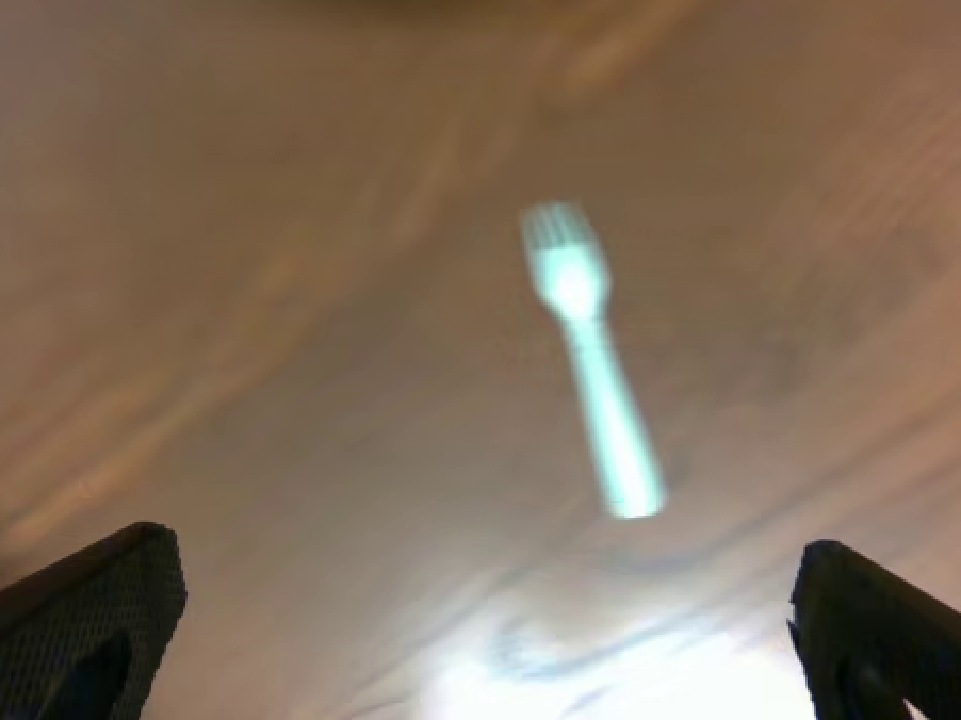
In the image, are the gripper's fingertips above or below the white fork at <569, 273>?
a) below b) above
a)
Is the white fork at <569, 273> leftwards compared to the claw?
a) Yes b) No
b)
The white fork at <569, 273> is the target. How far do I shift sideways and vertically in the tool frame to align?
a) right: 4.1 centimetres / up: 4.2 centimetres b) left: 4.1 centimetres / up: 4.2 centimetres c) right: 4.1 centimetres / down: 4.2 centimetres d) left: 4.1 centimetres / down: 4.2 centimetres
c)
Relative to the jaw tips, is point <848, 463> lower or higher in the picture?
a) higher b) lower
a)
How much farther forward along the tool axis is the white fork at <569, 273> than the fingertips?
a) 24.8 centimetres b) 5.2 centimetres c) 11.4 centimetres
a)
